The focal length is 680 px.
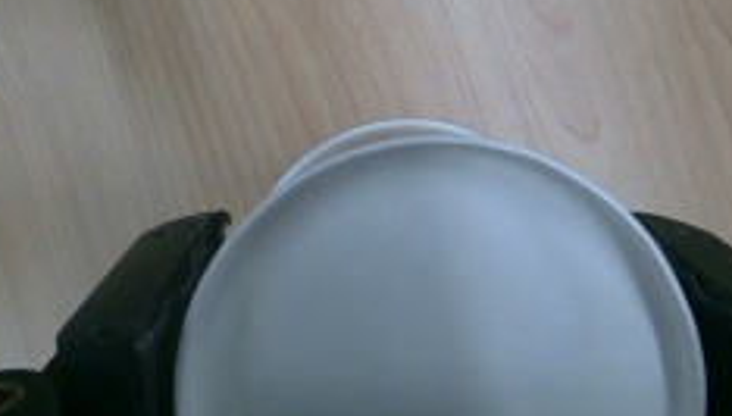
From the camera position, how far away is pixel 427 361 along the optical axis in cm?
7.2

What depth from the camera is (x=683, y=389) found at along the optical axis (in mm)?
71

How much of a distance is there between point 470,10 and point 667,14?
7.4 cm

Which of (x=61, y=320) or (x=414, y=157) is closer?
(x=414, y=157)

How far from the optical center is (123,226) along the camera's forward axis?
261mm

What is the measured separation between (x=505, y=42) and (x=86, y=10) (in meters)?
0.160

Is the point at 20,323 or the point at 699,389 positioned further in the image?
the point at 20,323

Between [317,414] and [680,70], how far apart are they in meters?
0.233

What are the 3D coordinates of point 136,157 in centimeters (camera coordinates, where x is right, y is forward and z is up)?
(-8.8, 26.0, 1.9)

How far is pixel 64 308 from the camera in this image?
0.261 metres

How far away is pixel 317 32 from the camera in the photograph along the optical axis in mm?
259

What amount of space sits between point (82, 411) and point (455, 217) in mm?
44

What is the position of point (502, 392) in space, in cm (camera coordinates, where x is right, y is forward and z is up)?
(1.5, 7.2, -2.0)

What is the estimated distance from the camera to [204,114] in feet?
0.852

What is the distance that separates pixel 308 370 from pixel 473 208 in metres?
0.025

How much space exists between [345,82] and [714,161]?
0.467ft

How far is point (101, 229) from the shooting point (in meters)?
0.261

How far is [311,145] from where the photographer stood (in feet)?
0.849

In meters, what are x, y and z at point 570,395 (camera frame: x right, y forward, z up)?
(0.022, 0.072, -0.020)

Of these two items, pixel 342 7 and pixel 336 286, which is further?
pixel 342 7

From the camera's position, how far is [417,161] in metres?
0.072
